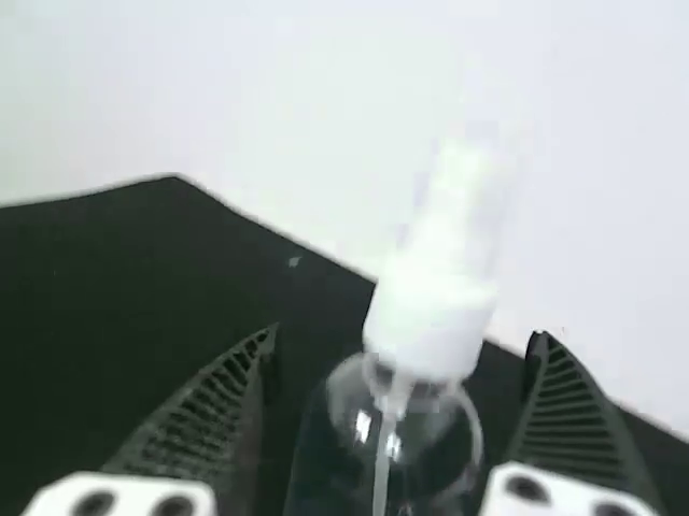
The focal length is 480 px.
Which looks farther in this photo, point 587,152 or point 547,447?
point 587,152

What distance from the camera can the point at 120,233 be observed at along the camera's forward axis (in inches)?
13.07

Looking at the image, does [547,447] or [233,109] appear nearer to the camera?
[547,447]

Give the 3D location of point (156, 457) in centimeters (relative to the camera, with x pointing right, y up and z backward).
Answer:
(-3.4, -3.5, -8.5)

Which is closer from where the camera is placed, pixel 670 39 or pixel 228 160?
pixel 670 39

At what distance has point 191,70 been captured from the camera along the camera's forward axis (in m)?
0.392

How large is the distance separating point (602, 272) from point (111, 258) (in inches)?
11.95

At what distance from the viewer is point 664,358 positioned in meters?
0.290

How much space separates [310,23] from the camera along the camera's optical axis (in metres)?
0.335

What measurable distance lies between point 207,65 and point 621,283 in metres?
0.337

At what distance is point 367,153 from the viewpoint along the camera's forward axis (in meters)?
0.350

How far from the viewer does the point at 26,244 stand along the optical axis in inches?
11.85

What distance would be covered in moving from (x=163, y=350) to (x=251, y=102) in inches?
8.56

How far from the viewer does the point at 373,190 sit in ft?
1.172

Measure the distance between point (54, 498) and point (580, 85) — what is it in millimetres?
297

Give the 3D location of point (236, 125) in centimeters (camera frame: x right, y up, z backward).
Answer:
(-9.6, 10.8, -39.5)

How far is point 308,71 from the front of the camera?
34.9 centimetres

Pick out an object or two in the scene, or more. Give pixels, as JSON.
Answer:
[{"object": "capped bottle", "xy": [377, 441]}]
